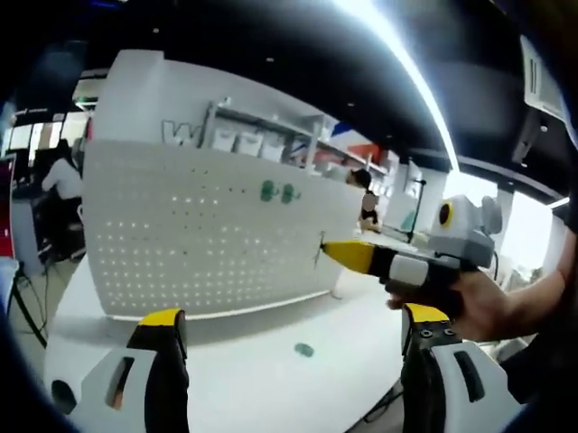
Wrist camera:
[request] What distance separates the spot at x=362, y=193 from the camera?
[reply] I'd estimate 58.3 cm.
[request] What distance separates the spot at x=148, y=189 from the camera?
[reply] I'd estimate 25.3 cm.
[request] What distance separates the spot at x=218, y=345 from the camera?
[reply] I'd estimate 32.3 cm.
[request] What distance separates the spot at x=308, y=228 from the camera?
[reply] I'd estimate 48.7 cm.
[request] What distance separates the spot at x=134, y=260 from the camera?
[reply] I'd estimate 26.4 cm.
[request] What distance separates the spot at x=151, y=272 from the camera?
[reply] I'd estimate 29.0 cm.
